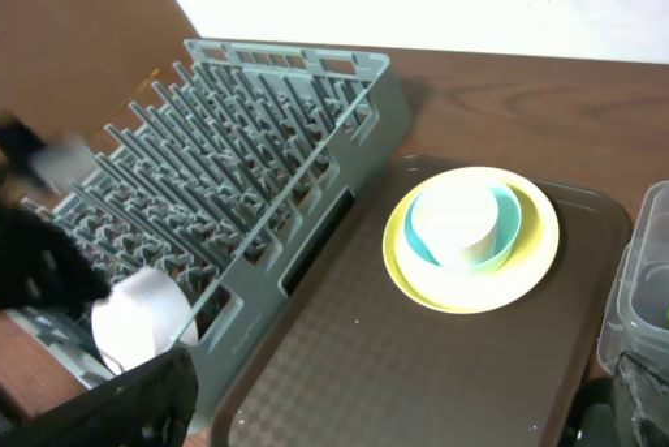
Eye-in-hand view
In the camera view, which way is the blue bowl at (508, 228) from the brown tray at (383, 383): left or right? right
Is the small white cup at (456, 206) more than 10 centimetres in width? No.
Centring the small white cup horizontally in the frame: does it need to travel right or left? left
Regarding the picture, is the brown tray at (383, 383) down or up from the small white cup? down
